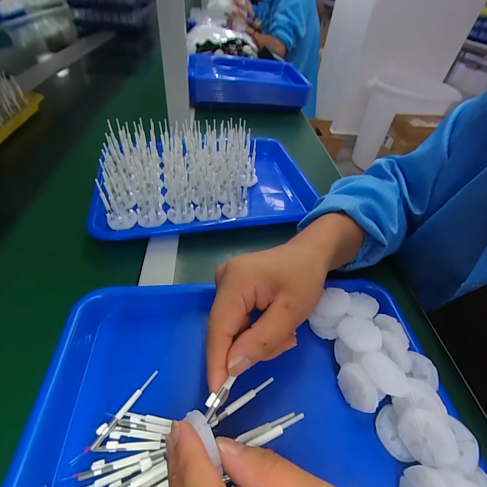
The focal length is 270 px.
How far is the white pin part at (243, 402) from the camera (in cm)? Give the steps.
Endpoints: (210, 424), (273, 378)
Actual size ≈ 5.6 cm
Size in the image = √((273 - 210)² + (424 - 378)²) = 78 px
Depth = focal length · actual size / size in the image = 270 · 5.6 / 78 = 19.4 cm
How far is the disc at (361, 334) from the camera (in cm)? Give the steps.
Endpoints: (337, 334), (381, 334)
Actual size ≈ 4.2 cm
Size in the image = 381 - 337 = 44 px
Depth = focal length · actual size / size in the image = 270 · 4.2 / 44 = 25.8 cm
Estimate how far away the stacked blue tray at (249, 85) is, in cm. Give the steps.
Endpoints: (188, 80), (309, 84)
Actual size ≈ 35.1 cm
Size in the image = √((309 - 188)² + (84 - 80)²) = 121 px
Depth = focal length · actual size / size in the image = 270 · 35.1 / 121 = 78.3 cm
